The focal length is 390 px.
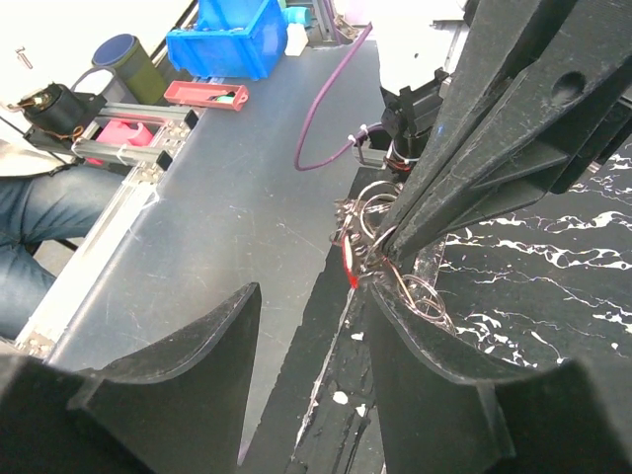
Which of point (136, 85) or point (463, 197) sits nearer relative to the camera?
point (463, 197)

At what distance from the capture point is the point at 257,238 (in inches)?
23.96

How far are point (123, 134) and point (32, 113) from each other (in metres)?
0.180

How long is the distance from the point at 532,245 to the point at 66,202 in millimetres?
868

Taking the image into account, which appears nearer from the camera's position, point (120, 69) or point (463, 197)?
point (463, 197)

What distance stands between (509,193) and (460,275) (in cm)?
34.8

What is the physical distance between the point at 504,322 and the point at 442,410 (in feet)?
1.450

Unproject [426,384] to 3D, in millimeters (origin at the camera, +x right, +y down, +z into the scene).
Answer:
(20, 26, 71)

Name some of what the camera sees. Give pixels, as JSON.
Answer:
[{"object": "red key", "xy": [348, 265]}]

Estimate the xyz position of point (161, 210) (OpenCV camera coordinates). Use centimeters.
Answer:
(-28.1, -5.5, 70.1)

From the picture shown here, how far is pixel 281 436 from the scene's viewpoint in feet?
1.497

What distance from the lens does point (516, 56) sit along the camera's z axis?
0.123m

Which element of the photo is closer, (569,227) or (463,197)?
(463,197)

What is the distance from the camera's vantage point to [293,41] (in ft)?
2.662

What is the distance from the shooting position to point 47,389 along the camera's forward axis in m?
0.038

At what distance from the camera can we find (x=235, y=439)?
106mm

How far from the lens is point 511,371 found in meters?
0.069

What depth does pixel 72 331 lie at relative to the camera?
0.622 meters
